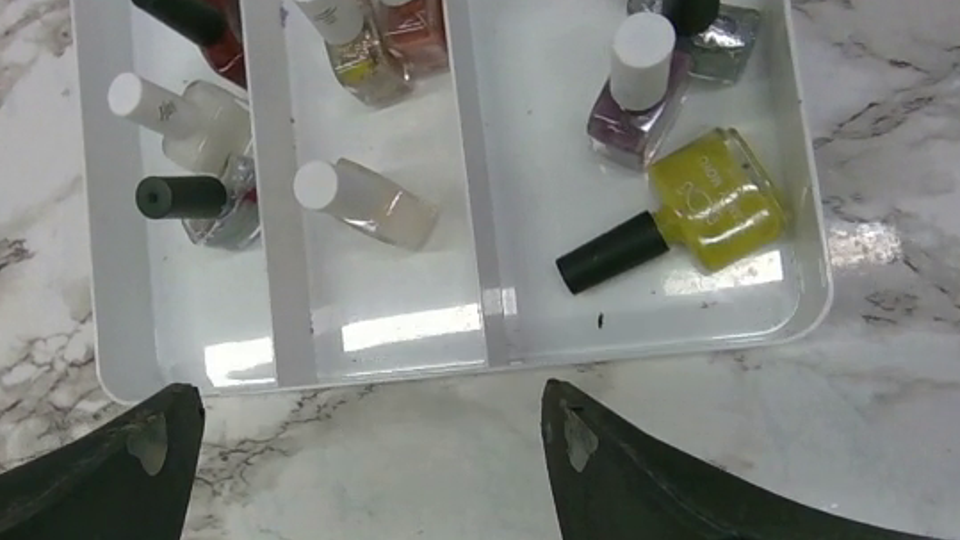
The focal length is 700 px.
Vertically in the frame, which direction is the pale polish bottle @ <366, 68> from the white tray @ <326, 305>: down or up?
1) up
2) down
1)

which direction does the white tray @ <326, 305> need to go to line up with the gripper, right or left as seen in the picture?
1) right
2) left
1)

